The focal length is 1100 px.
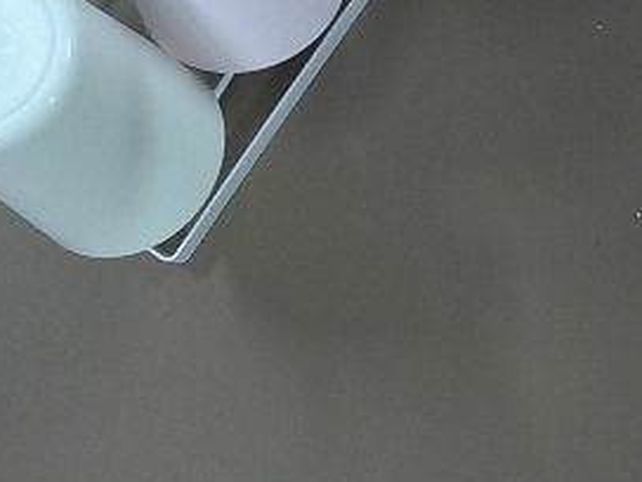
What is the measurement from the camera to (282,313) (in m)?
0.452

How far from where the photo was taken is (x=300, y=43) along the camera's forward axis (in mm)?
368

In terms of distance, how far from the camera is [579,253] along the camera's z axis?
42.8 centimetres

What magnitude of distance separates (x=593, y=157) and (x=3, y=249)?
252mm

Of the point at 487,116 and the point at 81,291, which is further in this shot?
the point at 81,291

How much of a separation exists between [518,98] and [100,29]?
0.609ft

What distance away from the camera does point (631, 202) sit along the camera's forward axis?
16.72 inches

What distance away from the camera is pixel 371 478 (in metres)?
0.438

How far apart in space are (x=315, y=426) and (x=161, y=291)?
0.279 ft

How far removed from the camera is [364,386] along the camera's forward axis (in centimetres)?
44.2

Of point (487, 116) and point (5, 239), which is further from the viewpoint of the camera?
point (5, 239)

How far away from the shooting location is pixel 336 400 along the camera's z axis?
444 millimetres

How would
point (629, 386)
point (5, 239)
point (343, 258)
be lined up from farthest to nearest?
point (5, 239)
point (343, 258)
point (629, 386)

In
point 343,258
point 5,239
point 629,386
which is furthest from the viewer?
point 5,239

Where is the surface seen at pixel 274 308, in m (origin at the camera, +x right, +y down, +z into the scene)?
(-0.018, 0.027, 0.453)

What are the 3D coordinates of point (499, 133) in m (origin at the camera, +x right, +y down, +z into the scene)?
(0.072, -0.043, 0.439)

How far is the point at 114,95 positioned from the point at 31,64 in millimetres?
26

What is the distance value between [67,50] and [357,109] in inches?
6.63

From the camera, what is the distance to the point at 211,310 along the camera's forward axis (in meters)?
0.459

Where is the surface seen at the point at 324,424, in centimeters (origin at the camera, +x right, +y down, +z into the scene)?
(0.2, 7.3, 44.4)

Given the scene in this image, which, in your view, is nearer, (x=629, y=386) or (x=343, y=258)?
(x=629, y=386)

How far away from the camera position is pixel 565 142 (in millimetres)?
433

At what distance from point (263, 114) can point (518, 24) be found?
11.2 centimetres
